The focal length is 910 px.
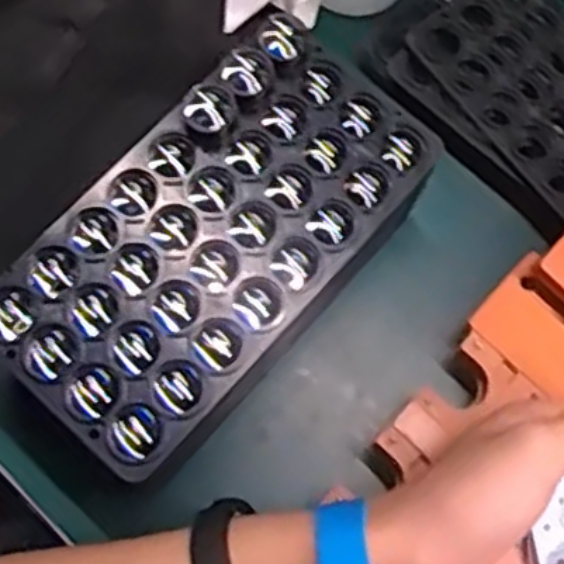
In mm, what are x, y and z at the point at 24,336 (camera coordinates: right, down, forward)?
(-104, 22, 368)

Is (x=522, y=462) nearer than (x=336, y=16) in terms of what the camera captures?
Yes

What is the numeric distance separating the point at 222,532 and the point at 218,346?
72mm

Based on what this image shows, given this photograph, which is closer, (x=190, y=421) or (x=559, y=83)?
(x=190, y=421)

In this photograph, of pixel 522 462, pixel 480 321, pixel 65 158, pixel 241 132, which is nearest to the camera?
pixel 522 462

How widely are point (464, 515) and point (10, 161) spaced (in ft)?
0.946

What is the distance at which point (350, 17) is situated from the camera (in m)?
0.503

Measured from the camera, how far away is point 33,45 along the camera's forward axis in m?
0.469

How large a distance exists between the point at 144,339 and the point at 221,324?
0.105 feet

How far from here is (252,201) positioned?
15.32 inches

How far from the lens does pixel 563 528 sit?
0.374 metres

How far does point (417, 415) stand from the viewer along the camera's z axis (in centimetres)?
42.2

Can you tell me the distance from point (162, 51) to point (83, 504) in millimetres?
239

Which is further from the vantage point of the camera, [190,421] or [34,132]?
[34,132]

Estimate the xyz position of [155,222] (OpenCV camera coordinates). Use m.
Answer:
(-0.053, -0.025, 0.384)

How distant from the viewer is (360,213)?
39.0cm

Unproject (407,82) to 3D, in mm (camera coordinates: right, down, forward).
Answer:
(66, -106, 479)

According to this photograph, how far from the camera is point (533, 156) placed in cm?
46.8

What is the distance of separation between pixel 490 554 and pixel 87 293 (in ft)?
0.611

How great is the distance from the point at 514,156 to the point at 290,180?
14.2 centimetres

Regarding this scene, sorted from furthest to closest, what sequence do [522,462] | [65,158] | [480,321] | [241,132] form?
[65,158], [480,321], [241,132], [522,462]

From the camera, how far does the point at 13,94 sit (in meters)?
0.469

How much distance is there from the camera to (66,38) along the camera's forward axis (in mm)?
475
